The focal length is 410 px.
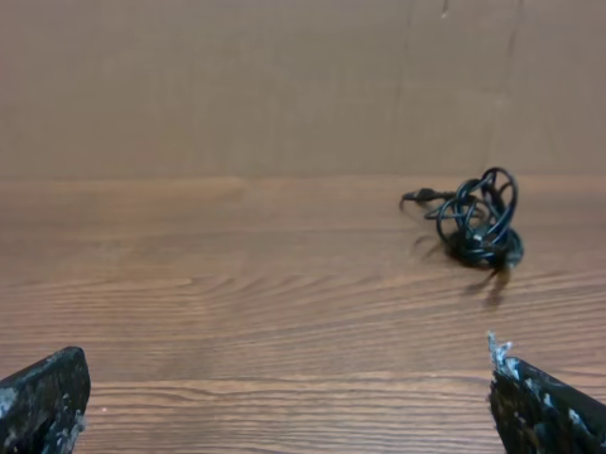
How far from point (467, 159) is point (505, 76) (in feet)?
0.41

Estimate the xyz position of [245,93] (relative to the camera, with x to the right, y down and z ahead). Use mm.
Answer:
(-79, -182, 560)

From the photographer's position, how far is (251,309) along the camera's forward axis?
360 mm

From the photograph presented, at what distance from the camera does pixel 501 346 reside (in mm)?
319

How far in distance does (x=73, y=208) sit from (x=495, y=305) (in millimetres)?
503

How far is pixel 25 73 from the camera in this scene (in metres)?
0.53

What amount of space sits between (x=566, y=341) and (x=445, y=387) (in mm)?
119

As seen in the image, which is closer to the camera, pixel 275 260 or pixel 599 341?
pixel 599 341

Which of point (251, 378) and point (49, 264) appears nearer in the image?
point (251, 378)

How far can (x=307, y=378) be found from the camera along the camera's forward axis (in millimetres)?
296

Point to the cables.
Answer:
(476, 221)

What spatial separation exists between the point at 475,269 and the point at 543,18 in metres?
0.36

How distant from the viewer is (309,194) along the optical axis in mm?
561

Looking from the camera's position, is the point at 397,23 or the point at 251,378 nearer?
the point at 251,378

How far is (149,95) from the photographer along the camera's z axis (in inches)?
21.83

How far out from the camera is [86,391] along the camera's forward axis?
0.308ft

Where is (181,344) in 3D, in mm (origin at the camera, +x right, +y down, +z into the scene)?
(-97, 93, 323)

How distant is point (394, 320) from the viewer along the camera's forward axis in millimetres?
349
